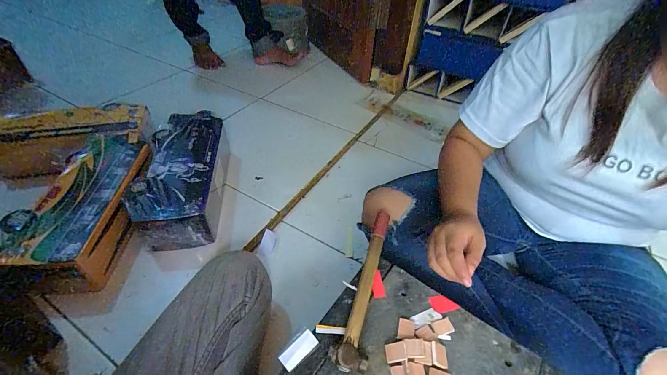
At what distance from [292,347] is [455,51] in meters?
1.07

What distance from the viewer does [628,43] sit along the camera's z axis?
41.8 cm

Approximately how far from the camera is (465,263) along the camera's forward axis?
0.38 m

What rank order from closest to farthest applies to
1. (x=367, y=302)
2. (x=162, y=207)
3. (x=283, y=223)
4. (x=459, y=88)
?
(x=367, y=302) < (x=162, y=207) < (x=283, y=223) < (x=459, y=88)

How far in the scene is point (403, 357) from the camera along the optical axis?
0.36 metres

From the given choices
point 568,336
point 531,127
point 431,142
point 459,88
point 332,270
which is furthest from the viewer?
point 459,88

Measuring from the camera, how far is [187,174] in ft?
2.17

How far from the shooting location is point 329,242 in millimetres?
721

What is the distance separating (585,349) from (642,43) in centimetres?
41.9

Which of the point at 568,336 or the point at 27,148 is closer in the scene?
the point at 568,336

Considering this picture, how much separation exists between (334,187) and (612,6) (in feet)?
2.04

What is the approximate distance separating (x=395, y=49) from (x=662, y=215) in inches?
40.45

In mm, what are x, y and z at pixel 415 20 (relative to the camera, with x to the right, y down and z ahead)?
(287, -586, 1089)

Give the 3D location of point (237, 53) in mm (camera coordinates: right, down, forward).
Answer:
(-410, -569, 1315)

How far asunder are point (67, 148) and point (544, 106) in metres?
0.95

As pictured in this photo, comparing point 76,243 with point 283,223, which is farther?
point 283,223

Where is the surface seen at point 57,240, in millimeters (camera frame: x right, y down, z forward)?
(-483, 93, 543)

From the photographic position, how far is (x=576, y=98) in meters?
0.45

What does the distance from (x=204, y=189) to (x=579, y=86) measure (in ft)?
2.19

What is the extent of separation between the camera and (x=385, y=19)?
3.629ft

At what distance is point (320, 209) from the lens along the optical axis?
0.80 meters

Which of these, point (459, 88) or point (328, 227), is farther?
point (459, 88)

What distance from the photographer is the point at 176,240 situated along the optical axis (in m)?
0.63
